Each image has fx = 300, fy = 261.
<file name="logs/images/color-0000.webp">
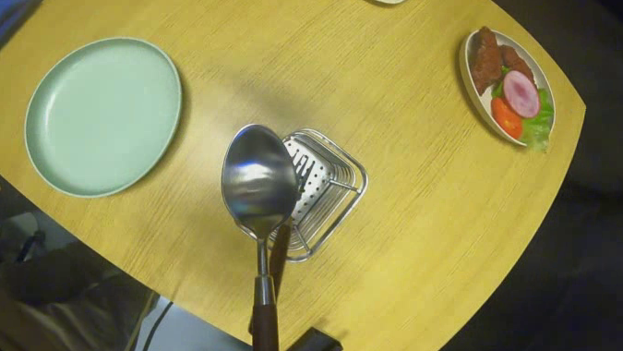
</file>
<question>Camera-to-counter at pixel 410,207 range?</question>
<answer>Approximately 13.8 inches.</answer>
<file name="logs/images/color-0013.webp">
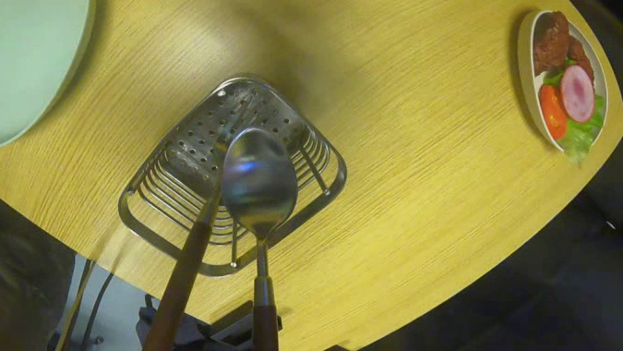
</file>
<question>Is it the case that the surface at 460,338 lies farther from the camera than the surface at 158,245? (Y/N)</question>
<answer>Y.</answer>
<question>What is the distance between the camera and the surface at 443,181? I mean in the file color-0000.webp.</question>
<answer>Approximately 14.0 inches.</answer>
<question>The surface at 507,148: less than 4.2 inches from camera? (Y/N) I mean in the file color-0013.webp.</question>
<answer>N.</answer>
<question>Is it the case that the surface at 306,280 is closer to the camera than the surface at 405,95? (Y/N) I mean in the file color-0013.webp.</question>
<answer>N.</answer>
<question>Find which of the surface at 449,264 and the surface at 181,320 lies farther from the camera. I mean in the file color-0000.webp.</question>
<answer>The surface at 181,320.</answer>
